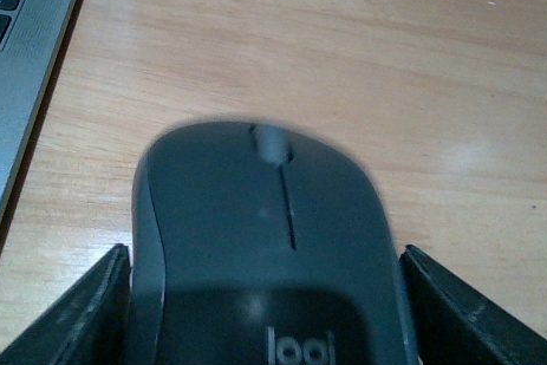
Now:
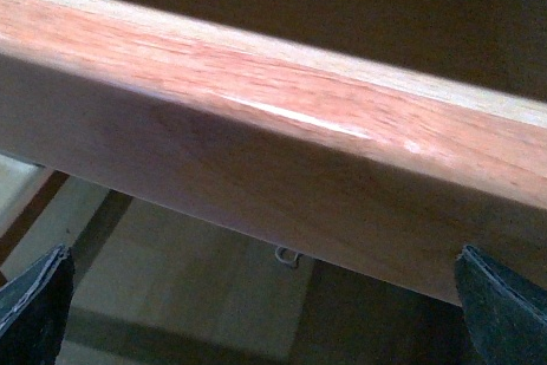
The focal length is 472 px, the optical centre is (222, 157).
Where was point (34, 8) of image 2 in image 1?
out of view
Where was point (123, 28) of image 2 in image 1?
out of view
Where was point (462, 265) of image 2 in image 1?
on the gripper
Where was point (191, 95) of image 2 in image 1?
out of view
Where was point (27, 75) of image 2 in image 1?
out of view
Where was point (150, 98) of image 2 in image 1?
out of view
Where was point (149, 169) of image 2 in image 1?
out of view
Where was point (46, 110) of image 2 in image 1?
out of view
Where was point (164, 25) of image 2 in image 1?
out of view
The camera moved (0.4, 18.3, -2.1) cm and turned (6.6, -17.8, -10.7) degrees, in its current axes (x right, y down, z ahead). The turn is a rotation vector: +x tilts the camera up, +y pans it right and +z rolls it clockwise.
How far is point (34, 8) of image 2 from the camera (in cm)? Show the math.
Match in image 1: out of view, so can't triangulate
Depth ~ 11.4 cm
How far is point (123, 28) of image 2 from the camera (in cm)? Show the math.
Match in image 1: out of view, so can't triangulate
Depth ~ 11.0 cm
